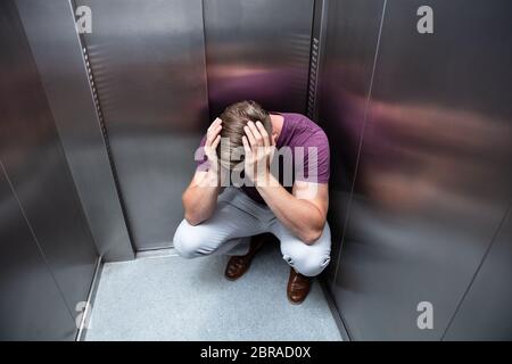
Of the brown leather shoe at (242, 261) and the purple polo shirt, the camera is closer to the purple polo shirt.
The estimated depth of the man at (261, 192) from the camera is 1.61 m.
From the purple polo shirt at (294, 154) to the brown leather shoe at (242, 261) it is 0.60 m.
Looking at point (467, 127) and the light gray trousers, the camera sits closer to point (467, 127).
